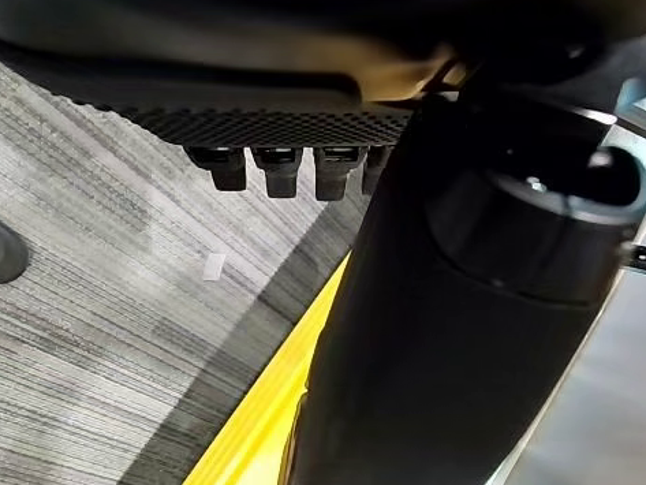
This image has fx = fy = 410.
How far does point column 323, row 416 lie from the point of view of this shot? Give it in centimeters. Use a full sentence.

Point column 323, row 416 appears at a camera distance of 9.2 centimeters.

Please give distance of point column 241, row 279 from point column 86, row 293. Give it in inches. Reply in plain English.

Straight-line distance, point column 241, row 279 to point column 86, row 293: 8.0 inches.

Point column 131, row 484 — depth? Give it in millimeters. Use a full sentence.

Along the camera's viewing axis, point column 131, row 484 is 582 millimeters out.

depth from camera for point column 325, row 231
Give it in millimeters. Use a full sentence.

Point column 325, row 231 appears at a camera distance of 685 millimeters.

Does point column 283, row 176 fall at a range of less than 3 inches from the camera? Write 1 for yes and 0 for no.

0

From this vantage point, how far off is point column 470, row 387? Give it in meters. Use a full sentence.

Point column 470, row 387 has a depth from the camera of 0.075 meters.

